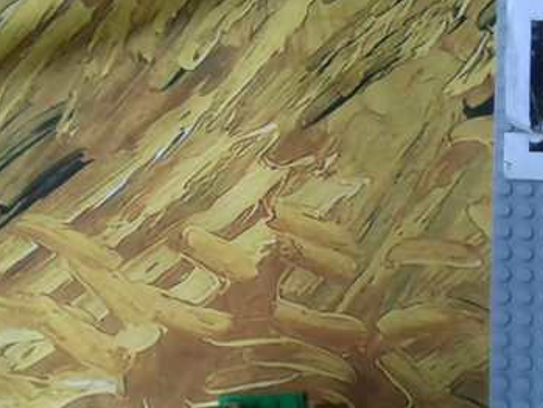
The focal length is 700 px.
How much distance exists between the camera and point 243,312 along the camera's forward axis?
0.27 metres

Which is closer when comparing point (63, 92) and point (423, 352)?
point (423, 352)

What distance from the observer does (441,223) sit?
0.865 ft

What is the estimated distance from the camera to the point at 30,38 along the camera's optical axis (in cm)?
26.8

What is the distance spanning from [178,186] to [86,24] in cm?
6.9

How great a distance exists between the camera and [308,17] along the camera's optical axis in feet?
0.90

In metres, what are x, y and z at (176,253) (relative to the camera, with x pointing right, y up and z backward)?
(-0.036, -0.019, -0.270)

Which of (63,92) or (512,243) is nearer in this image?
(512,243)

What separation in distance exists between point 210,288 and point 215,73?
8.4 cm

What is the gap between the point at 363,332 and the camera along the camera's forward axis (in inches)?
10.31

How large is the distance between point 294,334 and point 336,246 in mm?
37

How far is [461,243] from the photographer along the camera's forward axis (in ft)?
0.86

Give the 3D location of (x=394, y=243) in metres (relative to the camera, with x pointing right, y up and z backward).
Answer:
(0.046, -0.015, -0.264)

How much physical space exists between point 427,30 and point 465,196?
6.6 centimetres

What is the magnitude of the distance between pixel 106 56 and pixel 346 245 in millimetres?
120

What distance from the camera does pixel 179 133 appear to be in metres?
0.28

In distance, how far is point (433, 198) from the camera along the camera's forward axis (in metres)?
0.27

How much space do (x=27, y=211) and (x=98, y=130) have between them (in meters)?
0.04

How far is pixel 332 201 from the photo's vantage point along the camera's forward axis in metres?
0.27

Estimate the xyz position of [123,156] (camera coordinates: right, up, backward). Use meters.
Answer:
(-0.058, 0.018, -0.276)
